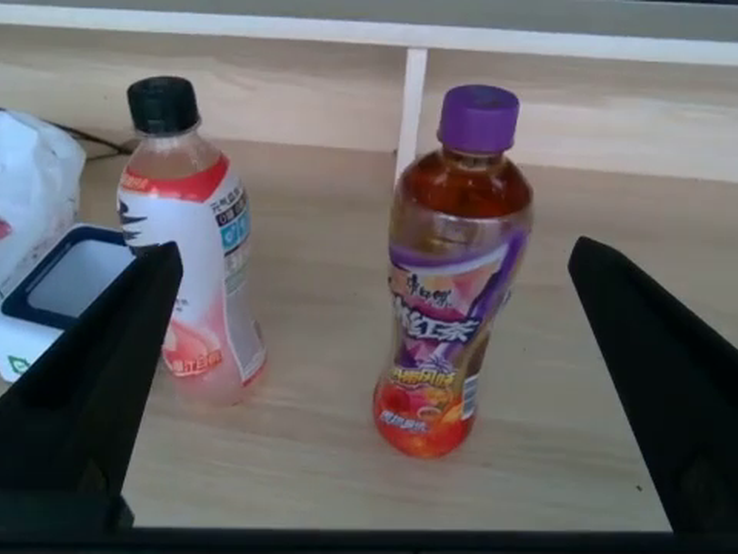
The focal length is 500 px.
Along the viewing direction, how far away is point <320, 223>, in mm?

500

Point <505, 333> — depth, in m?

0.398

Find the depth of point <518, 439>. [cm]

33.2

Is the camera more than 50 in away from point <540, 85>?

no

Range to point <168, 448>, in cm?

30.5

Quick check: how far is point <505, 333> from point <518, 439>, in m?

0.091

